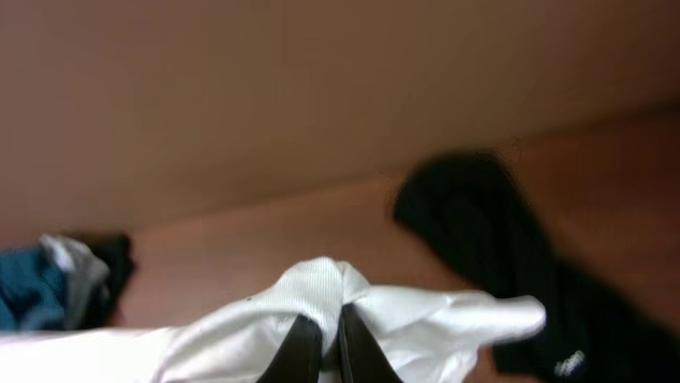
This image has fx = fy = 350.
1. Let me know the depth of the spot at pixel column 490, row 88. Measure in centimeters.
46.7 cm
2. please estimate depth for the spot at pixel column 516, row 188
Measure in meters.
0.501 m
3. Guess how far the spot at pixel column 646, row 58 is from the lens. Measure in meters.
0.438 m
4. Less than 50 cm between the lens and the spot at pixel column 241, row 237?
no
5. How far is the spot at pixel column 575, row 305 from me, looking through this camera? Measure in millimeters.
354 mm
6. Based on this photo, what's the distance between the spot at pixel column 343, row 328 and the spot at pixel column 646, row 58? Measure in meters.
0.564 m
